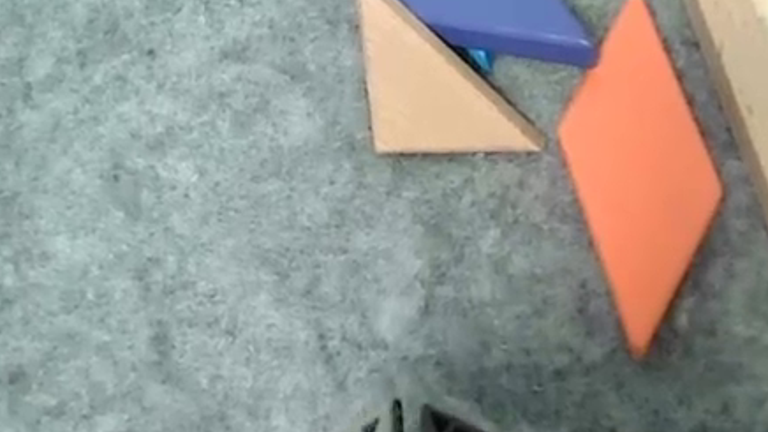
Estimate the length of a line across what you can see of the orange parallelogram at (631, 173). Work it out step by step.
Physical span: about 2.4 cm
Opposite edges: (575, 193), (706, 148)
Span in the image = sqrt((706 - 575)^2 + (193 - 148)^2) = 139 px
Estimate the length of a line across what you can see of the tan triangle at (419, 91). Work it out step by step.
Physical span: about 2.2 cm
Opposite edges: (373, 141), (455, 53)
Span in the image = sqrt((455 - 373)^2 + (141 - 53)^2) = 120 px
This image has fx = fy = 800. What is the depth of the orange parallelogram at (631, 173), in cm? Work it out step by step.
Depth = focal length * physical span / span in the image = 800 * 2.4 / 139 = 13.8 cm
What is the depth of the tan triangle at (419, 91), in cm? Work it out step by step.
Depth = focal length * physical span / span in the image = 800 * 2.2 / 120 = 14.7 cm
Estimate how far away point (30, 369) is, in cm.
15.3
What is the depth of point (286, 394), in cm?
14.6
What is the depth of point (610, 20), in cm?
15.9
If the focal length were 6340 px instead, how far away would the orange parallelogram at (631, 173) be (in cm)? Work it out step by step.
Depth = focal length * physical span / span in the image = 6340 * 2.4 / 139 = 109.5 cm
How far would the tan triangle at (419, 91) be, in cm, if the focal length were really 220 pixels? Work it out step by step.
Depth = focal length * physical span / span in the image = 220 * 2.2 / 120 = 4.0 cm
